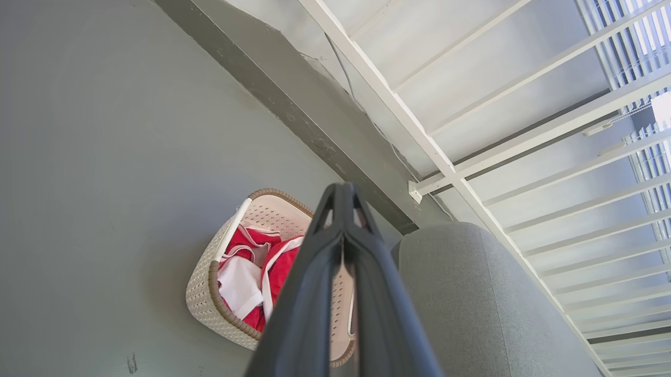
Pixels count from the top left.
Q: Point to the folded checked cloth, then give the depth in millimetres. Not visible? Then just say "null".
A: null
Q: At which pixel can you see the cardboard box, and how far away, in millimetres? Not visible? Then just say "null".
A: null
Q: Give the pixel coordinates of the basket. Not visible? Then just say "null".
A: <205, 295>
